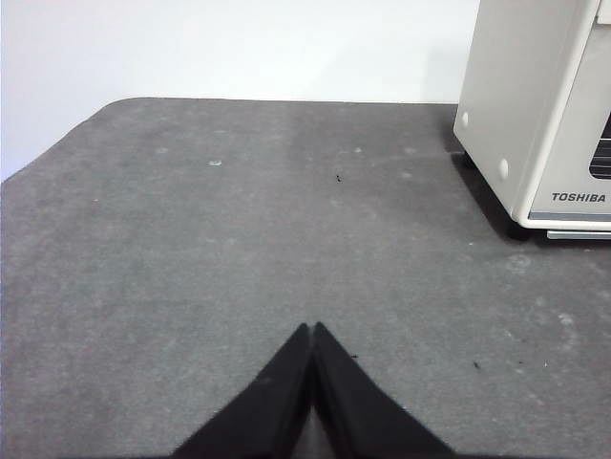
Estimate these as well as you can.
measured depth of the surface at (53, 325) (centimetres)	29
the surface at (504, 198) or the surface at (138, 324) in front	surface at (138, 324)
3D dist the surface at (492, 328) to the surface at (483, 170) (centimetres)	19
